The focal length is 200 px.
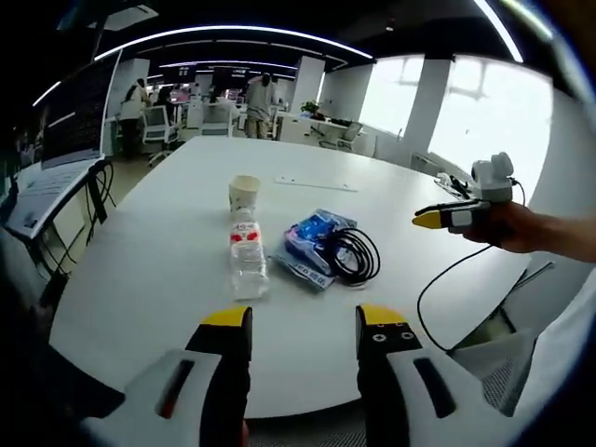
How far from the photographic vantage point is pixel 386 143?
130.61 inches

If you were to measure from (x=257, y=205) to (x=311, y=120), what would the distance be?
124.43 inches

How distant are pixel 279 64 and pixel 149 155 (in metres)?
4.794

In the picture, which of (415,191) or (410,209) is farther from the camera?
(415,191)

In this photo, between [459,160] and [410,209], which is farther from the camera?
[459,160]

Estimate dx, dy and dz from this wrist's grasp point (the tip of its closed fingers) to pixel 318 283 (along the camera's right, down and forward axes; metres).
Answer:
(0.025, 0.044, 0.164)

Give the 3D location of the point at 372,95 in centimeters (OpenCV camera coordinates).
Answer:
(159.0, -294.2, 370.3)

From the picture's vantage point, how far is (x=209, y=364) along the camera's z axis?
0.177 feet

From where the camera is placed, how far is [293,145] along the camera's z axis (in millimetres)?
1063

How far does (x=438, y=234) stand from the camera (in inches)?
21.80

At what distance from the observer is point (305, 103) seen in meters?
3.414

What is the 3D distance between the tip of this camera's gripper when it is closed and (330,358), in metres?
0.155

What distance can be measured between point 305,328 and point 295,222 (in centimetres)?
25.0

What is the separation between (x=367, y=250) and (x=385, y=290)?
0.089 meters

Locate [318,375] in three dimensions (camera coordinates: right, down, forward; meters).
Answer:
(0.018, 0.188, 0.185)

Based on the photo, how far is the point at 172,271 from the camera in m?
0.258

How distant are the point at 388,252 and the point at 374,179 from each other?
531mm

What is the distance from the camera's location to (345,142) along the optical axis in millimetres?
3107

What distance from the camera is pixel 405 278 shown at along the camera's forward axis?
354 millimetres

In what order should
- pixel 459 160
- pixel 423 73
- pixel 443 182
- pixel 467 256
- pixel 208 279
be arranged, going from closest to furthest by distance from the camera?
pixel 208 279 < pixel 467 256 < pixel 443 182 < pixel 459 160 < pixel 423 73

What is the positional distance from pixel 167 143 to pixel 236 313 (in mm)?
3241

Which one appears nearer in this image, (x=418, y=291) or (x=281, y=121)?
(x=418, y=291)

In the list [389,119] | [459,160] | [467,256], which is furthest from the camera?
[389,119]

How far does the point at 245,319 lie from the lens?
93mm

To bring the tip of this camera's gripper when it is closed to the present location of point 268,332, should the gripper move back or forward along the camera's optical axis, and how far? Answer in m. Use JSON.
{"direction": "forward", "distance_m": 0.099}

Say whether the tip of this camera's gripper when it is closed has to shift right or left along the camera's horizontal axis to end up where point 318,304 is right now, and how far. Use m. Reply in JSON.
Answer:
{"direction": "right", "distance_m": 0.024}

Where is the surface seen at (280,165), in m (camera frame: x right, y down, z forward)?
(-0.090, -0.218, 0.739)
